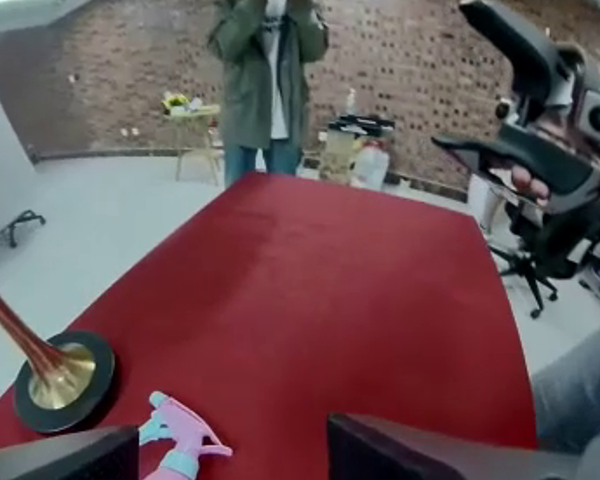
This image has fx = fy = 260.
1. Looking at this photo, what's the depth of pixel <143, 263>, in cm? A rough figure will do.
Depth: 35 centimeters.
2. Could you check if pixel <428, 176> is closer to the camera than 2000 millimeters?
no
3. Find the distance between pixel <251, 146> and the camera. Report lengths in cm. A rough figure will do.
Somewhere near 103 centimeters.
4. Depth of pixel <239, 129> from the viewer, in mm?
996 millimeters, roughly.
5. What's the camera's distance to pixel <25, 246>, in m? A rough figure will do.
Maybe 1.34 meters.
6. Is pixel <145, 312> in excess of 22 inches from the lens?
no
